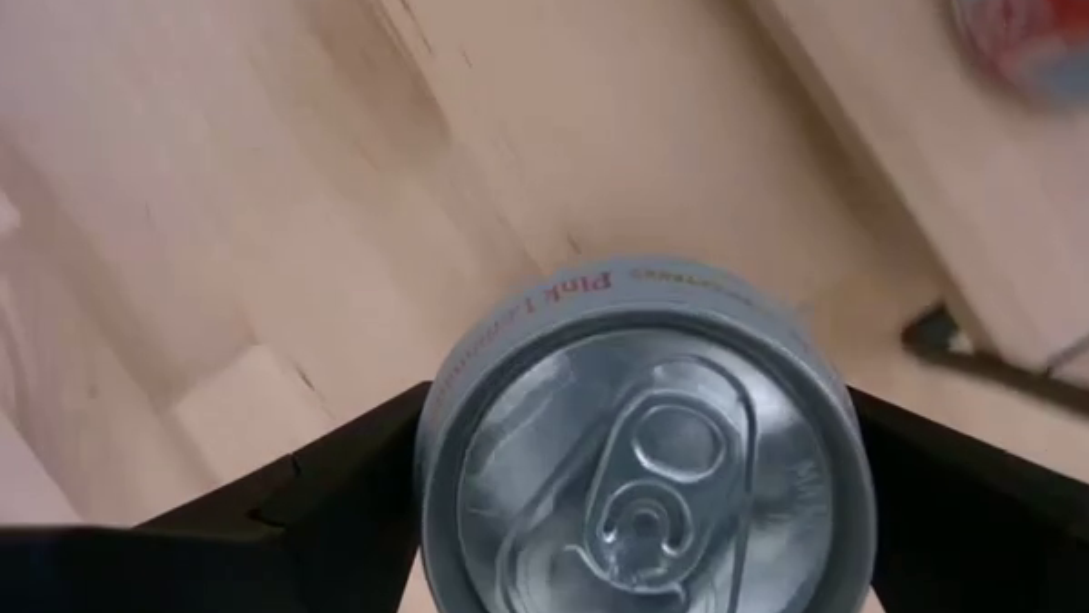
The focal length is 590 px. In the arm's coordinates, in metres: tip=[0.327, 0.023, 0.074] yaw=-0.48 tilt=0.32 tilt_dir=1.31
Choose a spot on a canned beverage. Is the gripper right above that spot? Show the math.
Canned beverage: at (640, 459)
Where the gripper would land: (635, 400)
Error right in the picture ≈ 0.000 m
Error up in the picture ≈ -0.001 m
Picture right, in the arm's axes = (cos(yaw), sin(yaw)) = (cos(-0.48), sin(-0.48)) = (0.887, -0.462)
Picture up, in the arm's axes = (-sin(yaw), cos(yaw)) = (0.462, 0.887)
Move = error right × picture right + error up × picture up = 0.000 × (0.887, -0.462) + (-0.001) × (0.462, 0.887) = (0.000, -0.001) m
Goal = tip + move = (0.327, 0.023) + (0.000, -0.001) = (0.327, 0.022) m
Length of the move = √(0.000² + (-0.001)²) = 0.001 m
Lined up (within 0.02 m)? 0.001 < 0.02, so yes
